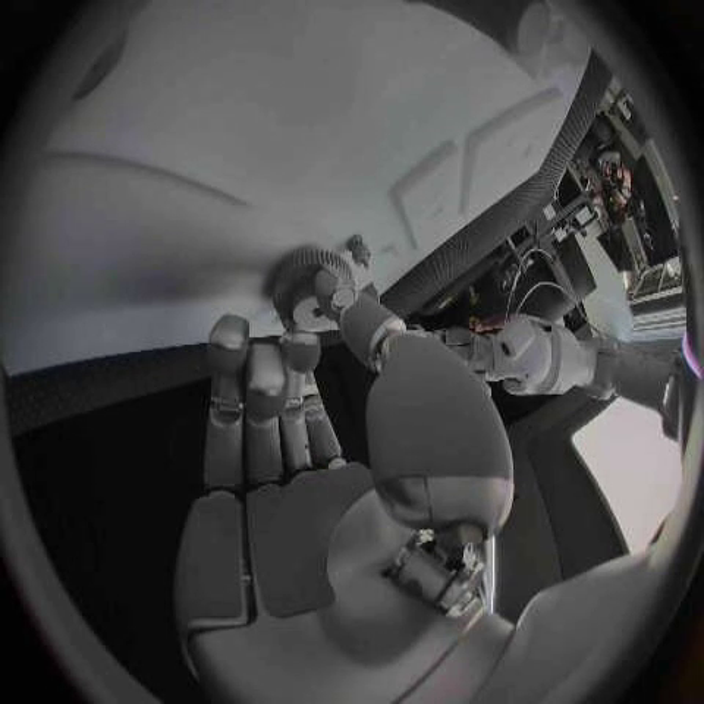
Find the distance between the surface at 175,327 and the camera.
9.9 cm
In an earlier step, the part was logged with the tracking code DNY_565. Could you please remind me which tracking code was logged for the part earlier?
It was DNY_565.
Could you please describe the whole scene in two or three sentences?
A jointed grey robotic hand reaches toward a pale, smooth surface with raised or recessed outlines, with a round ridged part at its fingertips. Part of another robotic hand is visible to the right, and a cluttered area with cables and equipment lies beyond it. The fisheye lens leaves dark, curved edges around the view.
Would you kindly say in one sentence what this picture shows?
A wide-angle wrist camera view shows a grey robotic hand with its thumb and fingers around a round ridged part, next to a pale surface.
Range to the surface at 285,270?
11.9 cm
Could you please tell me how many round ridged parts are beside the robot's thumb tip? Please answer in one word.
One
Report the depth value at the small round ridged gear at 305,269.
11.9 cm
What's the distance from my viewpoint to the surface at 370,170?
8.9 cm
